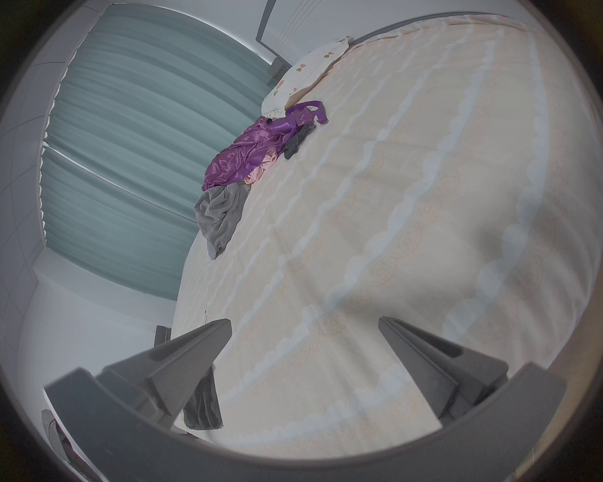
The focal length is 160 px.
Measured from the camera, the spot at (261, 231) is 282 mm away.
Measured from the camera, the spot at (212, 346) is 68 mm away.
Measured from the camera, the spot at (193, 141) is 1141 mm away.
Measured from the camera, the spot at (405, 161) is 121 mm away.
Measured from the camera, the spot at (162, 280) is 1890 mm away.
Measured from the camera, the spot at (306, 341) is 131 mm away.
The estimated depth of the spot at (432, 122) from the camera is 107 mm.
